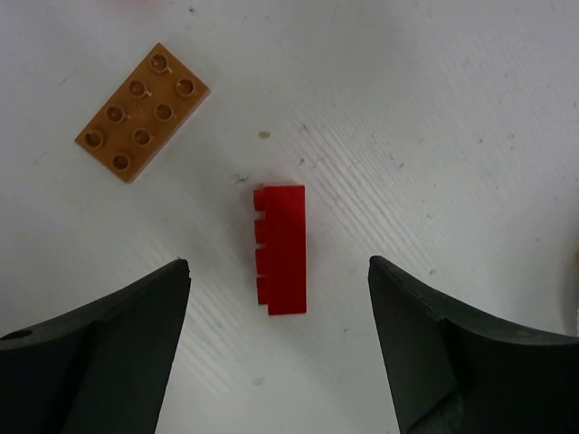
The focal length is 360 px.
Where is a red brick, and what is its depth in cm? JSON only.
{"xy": [284, 248], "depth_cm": 17.0}
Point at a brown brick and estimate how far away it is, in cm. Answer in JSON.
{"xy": [142, 111], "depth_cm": 17.1}
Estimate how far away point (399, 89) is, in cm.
19.6
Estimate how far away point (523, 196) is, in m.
0.216
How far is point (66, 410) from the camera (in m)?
0.069
